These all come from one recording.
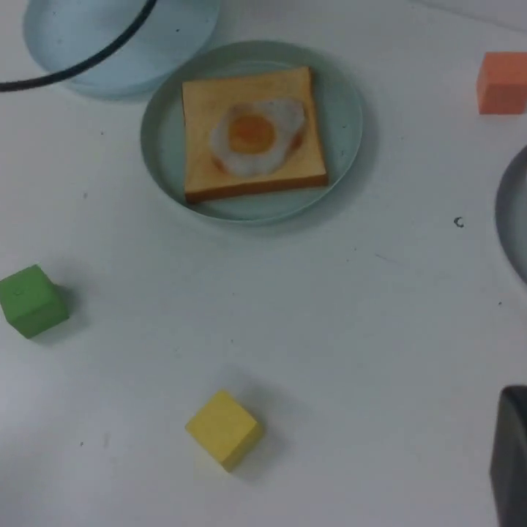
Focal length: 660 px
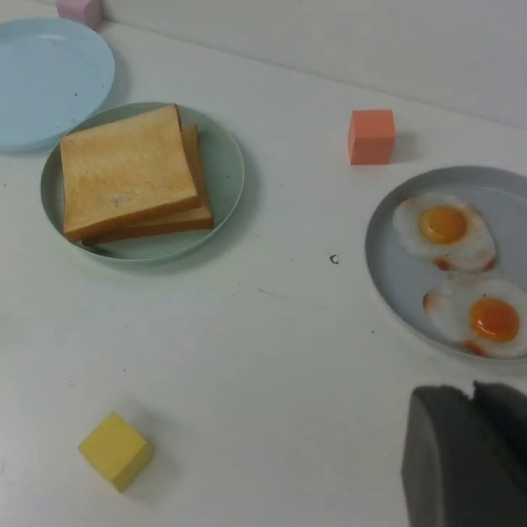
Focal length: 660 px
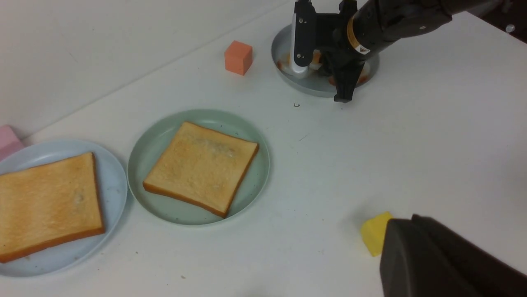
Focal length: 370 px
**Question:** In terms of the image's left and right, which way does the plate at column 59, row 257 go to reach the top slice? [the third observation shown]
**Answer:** right

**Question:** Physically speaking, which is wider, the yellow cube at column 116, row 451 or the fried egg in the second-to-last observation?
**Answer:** the fried egg

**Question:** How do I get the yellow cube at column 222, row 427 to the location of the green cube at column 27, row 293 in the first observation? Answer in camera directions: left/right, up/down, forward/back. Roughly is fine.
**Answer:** left: 6 in; up: 3 in; forward: 2 in

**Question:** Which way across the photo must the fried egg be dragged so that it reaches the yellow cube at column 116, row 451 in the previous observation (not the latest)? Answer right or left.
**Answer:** left

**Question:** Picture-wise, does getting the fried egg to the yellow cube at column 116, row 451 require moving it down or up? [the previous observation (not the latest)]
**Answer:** down

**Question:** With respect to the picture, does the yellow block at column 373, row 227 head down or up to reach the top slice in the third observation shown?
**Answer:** up

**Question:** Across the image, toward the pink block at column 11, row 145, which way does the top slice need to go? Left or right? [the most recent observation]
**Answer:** left

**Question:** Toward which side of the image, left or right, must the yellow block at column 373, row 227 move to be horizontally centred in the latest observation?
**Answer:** left

